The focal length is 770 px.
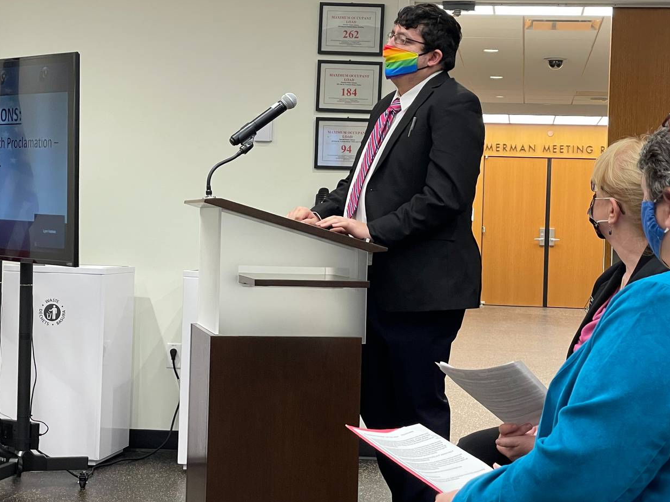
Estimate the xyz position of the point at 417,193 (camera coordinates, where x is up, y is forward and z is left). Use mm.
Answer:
(163, 2193, -234)

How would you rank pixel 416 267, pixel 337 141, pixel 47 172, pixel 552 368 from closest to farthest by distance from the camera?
1. pixel 416 267
2. pixel 47 172
3. pixel 337 141
4. pixel 552 368

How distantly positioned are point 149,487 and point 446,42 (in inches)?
84.3

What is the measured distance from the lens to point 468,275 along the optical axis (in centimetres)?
218

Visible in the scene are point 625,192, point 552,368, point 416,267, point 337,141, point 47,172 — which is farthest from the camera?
point 552,368

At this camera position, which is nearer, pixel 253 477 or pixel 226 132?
pixel 253 477

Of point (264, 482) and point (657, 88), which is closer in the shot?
point (264, 482)

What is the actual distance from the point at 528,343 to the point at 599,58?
289cm

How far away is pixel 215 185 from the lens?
369cm

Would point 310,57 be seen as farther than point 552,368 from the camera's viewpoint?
No

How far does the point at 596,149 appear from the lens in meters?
12.1

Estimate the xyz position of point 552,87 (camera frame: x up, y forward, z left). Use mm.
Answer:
(1966, 9227, -2623)

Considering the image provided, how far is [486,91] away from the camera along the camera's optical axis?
9.56 metres

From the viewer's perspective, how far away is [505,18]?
6.18 m

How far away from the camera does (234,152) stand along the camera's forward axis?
12.0 feet

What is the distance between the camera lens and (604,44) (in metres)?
6.98

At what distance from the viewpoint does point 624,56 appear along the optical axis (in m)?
3.67

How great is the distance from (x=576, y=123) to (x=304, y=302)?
36.3 ft

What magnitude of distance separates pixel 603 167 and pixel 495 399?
60 centimetres

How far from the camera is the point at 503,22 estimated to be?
248 inches

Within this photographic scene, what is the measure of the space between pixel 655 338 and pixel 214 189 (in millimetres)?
3029

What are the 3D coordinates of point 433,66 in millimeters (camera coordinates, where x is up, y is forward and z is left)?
(546, 2271, -291)

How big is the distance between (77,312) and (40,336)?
0.20 meters
